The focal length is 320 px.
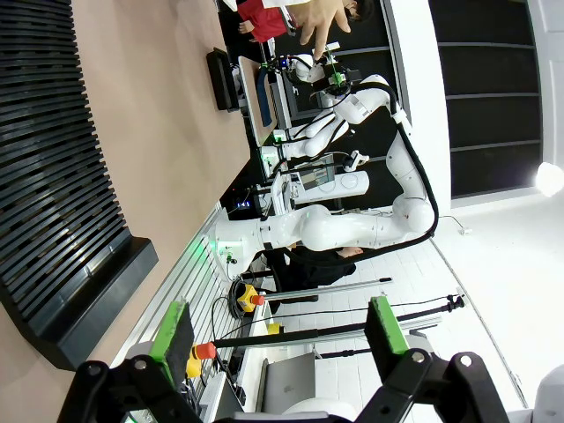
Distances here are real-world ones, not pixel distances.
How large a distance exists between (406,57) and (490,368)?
3.98 m

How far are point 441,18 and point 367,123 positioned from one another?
82.42 inches

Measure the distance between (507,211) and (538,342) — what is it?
2862mm

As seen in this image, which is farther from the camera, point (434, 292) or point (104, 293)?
point (434, 292)

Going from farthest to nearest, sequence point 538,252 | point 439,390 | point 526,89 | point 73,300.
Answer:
point 526,89 → point 538,252 → point 73,300 → point 439,390

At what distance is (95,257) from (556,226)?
563.4 cm

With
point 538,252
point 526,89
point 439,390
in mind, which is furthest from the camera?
point 526,89

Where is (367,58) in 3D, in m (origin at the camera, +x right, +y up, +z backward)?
(1.254, 2.290, -4.143)

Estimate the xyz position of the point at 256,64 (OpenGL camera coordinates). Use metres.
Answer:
(-0.197, 1.169, -2.274)

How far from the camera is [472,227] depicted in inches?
169.34

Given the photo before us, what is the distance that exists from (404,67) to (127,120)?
4.53 metres

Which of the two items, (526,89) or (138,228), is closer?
(138,228)

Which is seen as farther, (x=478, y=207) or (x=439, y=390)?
(x=478, y=207)

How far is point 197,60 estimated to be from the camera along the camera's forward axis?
703 millimetres

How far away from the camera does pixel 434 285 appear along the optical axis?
137.40 inches

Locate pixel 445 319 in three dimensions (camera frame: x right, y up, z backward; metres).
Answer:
(1.712, -1.078, -2.920)

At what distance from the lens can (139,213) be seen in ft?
1.31

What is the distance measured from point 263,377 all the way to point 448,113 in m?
4.77

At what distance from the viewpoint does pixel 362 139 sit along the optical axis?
188.50 inches

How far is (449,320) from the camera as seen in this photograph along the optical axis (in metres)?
2.88

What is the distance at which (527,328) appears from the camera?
2.41 meters

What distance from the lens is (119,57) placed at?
14.65 inches

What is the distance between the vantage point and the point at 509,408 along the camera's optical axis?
5.746 ft
